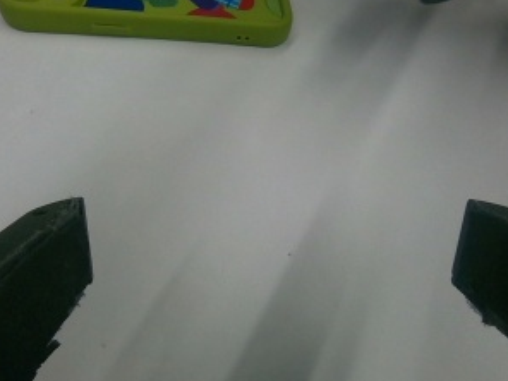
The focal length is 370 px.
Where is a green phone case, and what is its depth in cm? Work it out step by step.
Position in the image: (217, 11)
Edges: (2, 13), (290, 13)
Size in the image = 290 - 2 = 288 px
Physical size ≈ 14.3 cm
Depth = focal length × physical size / size in the image = 370 × 14.3 / 288 = 18.4 cm
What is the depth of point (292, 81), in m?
0.191
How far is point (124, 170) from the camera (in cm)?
14.9
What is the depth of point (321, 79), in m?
0.195
